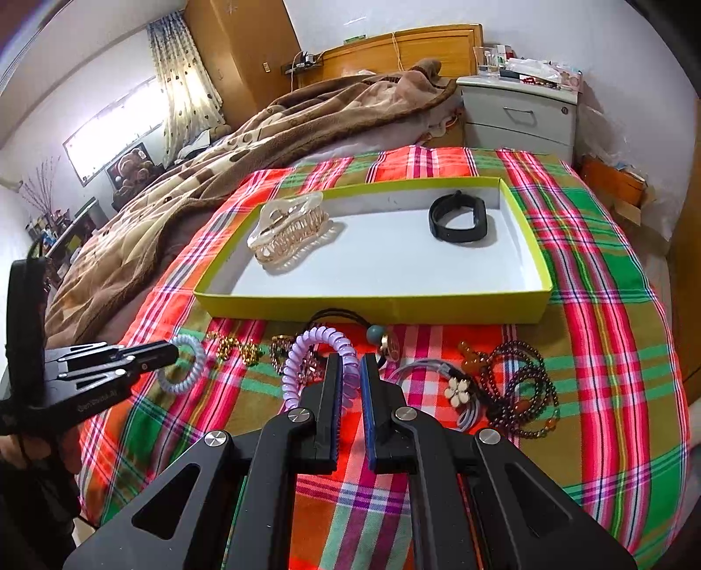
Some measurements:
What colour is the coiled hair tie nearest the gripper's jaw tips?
It is light purple.
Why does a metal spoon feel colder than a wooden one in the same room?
Metal conducts heat away from your hand faster than wood does.
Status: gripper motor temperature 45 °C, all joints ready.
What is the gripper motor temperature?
45 °C
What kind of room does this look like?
It looks like a bedroom.
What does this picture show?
A black gripper reaches toward hair ties and beaded jewellery lying beside a shallow open box, with a bed in the background.
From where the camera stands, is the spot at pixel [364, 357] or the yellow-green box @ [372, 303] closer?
the spot at pixel [364, 357]
